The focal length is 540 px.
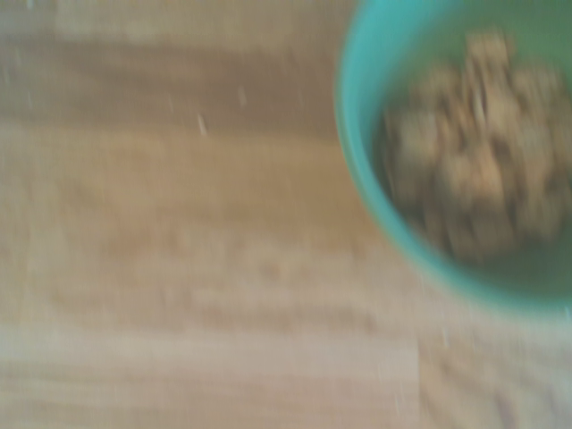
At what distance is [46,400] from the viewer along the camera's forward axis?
0.25m

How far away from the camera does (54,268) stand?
0.26m

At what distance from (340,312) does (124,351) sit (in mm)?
105

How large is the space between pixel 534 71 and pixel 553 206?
0.07 meters

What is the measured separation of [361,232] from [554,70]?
0.420 feet

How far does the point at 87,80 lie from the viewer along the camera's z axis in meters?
0.28

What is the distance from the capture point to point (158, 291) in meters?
0.26

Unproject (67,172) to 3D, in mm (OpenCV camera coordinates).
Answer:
(-110, -19, 272)

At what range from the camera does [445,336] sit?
0.874 feet

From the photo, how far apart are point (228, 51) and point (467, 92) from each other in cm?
12.5

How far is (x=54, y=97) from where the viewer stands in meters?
0.28

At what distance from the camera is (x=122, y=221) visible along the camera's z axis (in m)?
0.27

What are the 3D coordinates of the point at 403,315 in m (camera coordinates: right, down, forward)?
(0.057, 0.052, 0.267)

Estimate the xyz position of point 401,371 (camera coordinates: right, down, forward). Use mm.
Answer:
(55, 78, 263)

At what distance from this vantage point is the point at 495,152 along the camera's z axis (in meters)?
0.27

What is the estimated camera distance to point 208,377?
25.8 cm

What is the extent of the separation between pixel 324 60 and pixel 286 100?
1.18 inches

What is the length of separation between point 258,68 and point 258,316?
0.13 metres
